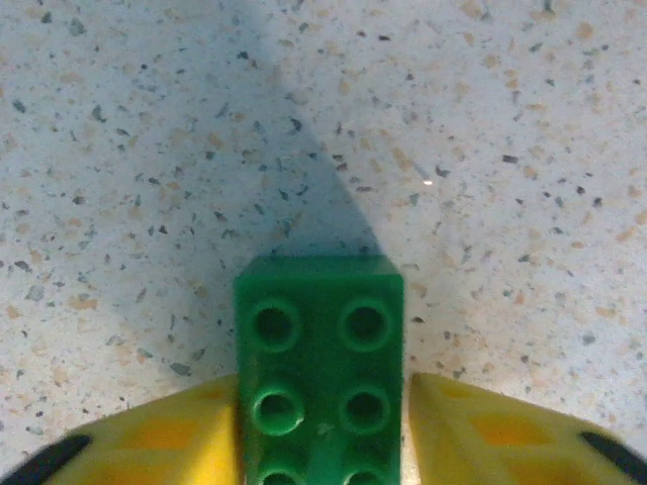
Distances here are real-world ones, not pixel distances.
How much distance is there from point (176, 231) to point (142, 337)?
2.7cm

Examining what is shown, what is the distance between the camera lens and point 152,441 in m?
0.070

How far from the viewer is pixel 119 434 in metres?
0.064

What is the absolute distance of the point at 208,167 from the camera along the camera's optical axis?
0.088 m

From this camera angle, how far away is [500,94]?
86 millimetres

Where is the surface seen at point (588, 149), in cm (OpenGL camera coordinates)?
(5.9, 2.2, -8.8)

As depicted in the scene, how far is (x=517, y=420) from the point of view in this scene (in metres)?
0.069

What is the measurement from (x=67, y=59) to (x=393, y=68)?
0.230 feet

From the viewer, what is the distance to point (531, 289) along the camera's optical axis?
9.3cm

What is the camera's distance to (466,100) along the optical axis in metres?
0.086

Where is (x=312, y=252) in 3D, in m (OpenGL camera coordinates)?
(-0.003, -0.001, -0.091)

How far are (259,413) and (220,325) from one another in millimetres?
25

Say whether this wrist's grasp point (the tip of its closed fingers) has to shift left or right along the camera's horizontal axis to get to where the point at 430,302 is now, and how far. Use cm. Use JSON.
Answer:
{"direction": "right", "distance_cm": 2.3}

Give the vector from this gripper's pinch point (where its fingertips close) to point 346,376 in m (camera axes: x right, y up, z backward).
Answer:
(0.003, 0.009, 0.015)

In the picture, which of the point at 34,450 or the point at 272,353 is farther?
the point at 34,450

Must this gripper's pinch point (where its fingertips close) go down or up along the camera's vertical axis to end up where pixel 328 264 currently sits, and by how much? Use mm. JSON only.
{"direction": "up", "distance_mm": 31}

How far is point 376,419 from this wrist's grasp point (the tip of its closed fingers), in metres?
0.018

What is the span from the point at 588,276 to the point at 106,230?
113 millimetres

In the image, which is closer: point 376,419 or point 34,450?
point 376,419

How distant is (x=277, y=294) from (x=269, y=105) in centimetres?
4.1

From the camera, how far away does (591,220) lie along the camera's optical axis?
90mm

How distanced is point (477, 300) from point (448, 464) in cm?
4.0

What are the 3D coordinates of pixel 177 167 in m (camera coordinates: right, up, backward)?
(-0.033, 0.018, -0.088)

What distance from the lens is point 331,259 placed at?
88mm
